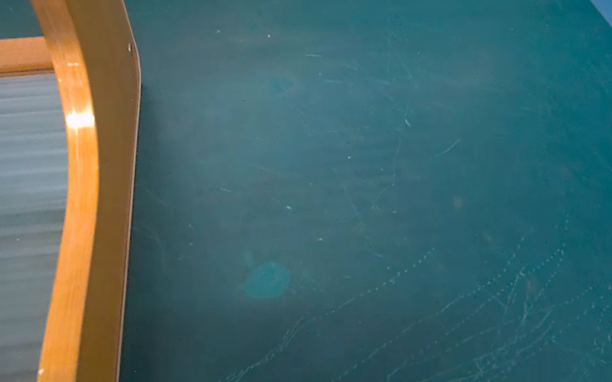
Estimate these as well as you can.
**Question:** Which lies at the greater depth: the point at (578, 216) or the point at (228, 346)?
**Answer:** The farther one is the point at (578, 216).

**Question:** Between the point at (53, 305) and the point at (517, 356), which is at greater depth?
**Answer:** The point at (517, 356), I'd say.

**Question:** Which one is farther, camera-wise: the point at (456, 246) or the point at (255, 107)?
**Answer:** The point at (255, 107), I'd say.

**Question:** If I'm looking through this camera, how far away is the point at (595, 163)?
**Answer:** Around 25.3 cm.

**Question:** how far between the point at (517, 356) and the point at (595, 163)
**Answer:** ~12.4 cm

